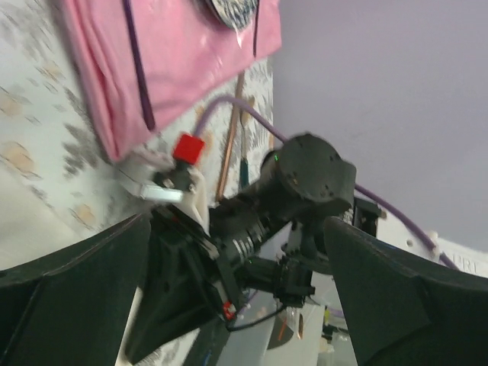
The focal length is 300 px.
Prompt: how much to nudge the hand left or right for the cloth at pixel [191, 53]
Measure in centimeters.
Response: Left by 4.6 cm.

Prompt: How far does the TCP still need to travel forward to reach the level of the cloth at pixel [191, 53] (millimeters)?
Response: About 207 mm.

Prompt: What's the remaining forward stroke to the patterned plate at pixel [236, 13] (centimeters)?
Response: About 31.1 cm.

